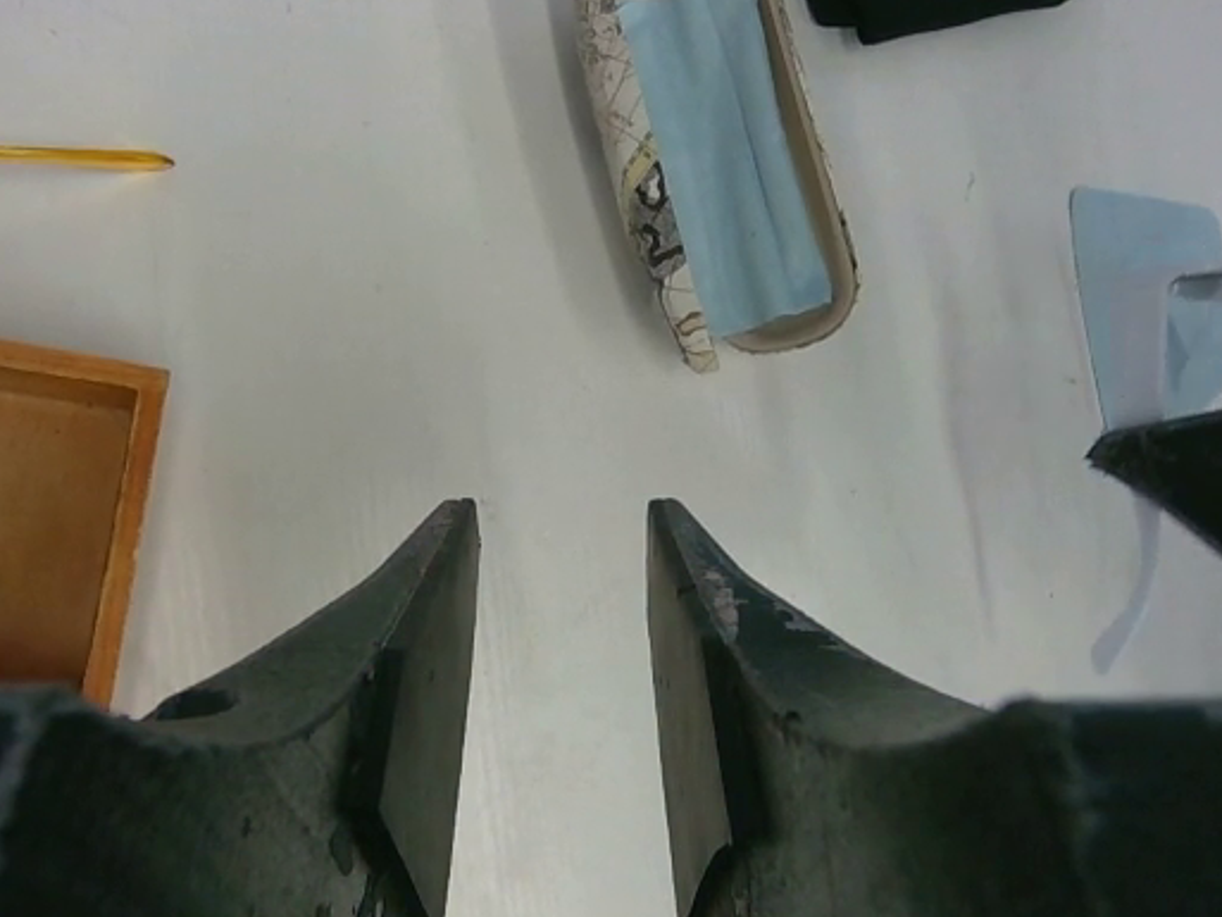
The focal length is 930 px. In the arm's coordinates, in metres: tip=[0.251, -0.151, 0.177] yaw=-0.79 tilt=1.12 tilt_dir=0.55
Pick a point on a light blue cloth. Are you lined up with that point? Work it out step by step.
Light blue cloth: at (696, 39)
Spot straight below the gripper: (337, 548)
Error right in the image ≈ 0.125 m
Error up in the image ≈ 0.194 m
Image right, in the arm's axes = (cos(yaw), sin(yaw)) = (cos(-0.79), sin(-0.79)) = (0.704, -0.710)
Image up, in the arm's axes = (-sin(yaw), cos(yaw)) = (0.710, 0.704)
Move = error right × image right + error up × image up = 0.125 × (0.704, -0.710) + 0.194 × (0.710, 0.704) = (0.226, 0.048) m
New position = tip + move = (0.251, -0.151) + (0.226, 0.048) = (0.477, -0.103) m
Length of the move = √(0.226² + 0.048²) = 0.231 m
Lined up (within 0.02 m)? 0.231 ≥ 0.02, so no
